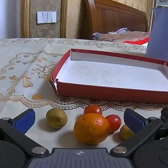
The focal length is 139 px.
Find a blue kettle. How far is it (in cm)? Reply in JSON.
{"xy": [166, 35], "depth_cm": 41.3}
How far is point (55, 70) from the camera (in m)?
0.272
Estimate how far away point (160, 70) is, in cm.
38.8
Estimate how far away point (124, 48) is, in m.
0.594
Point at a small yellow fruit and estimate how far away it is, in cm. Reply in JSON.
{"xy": [125, 132], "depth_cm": 16.3}
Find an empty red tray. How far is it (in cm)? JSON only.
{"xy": [125, 92], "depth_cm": 22.7}
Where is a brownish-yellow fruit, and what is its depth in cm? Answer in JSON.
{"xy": [55, 117], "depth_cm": 17.3}
